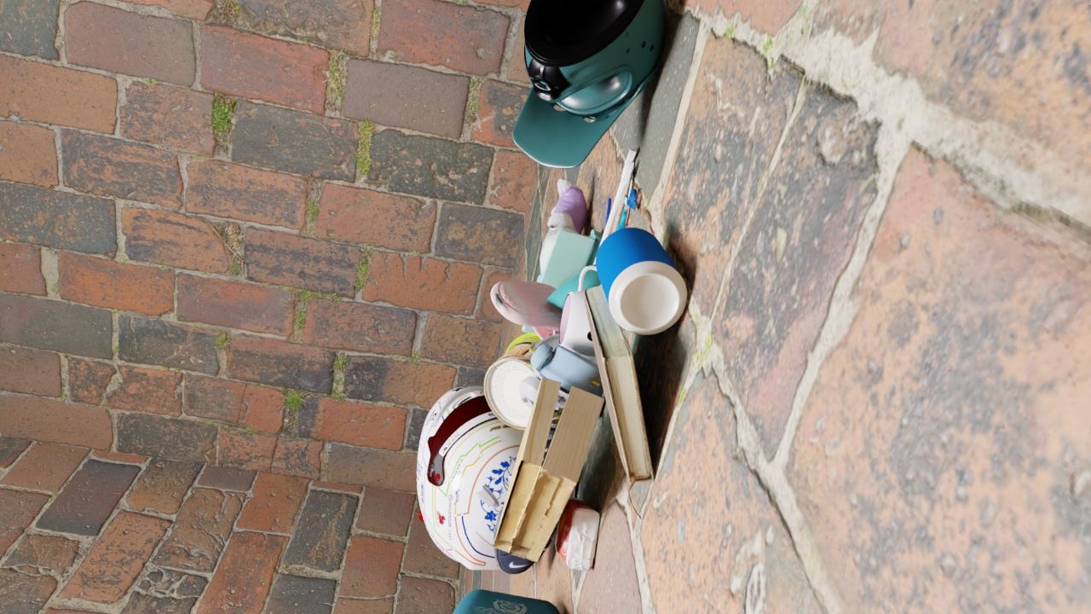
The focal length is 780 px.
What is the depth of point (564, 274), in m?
1.270
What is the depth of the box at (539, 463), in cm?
100.4
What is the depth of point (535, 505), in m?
1.153
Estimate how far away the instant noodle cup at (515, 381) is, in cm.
122.3
